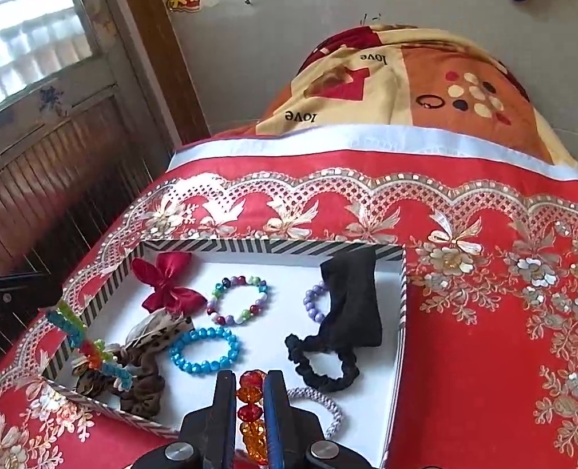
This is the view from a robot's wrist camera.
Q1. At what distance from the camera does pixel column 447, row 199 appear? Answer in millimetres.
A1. Roughly 429 millimetres.

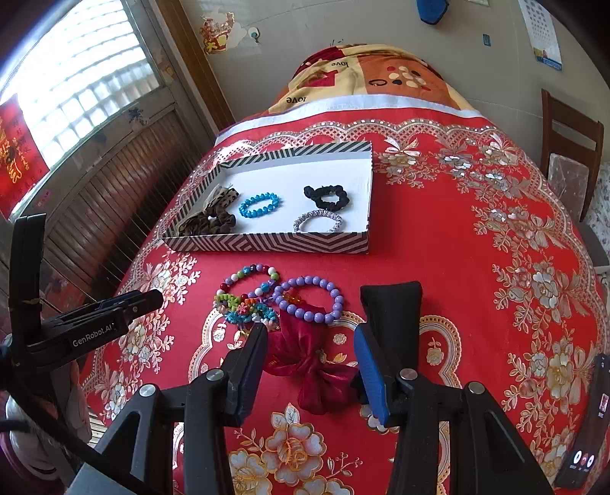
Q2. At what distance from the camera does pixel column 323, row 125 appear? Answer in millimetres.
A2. Roughly 444 millimetres.

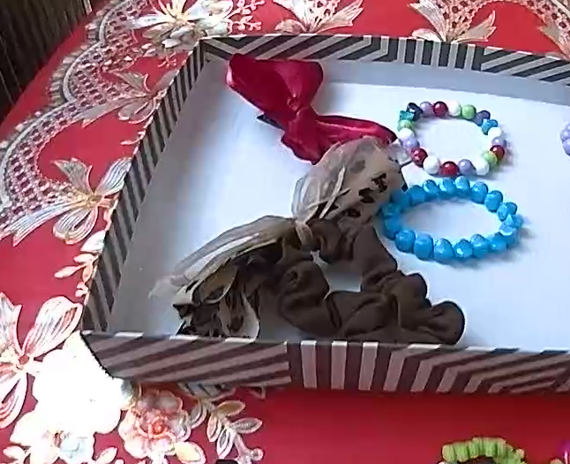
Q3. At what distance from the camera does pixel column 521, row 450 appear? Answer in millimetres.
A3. Roughly 177 millimetres.

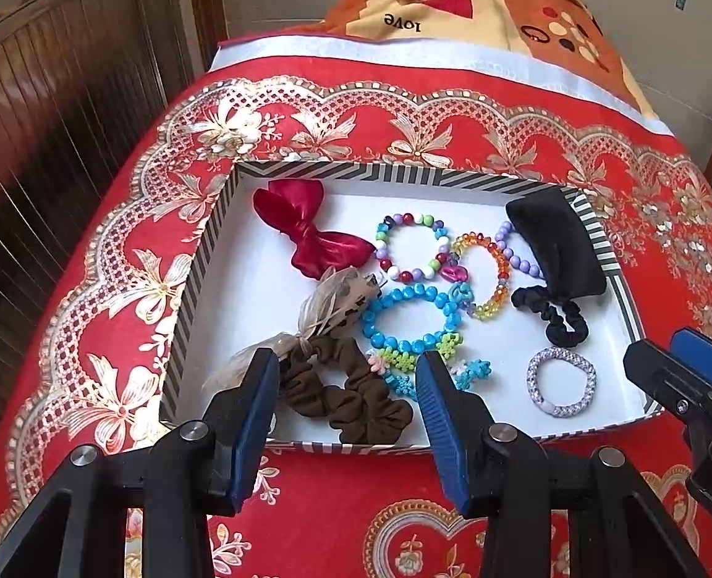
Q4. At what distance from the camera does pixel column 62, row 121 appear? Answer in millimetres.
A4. Roughly 352 millimetres.

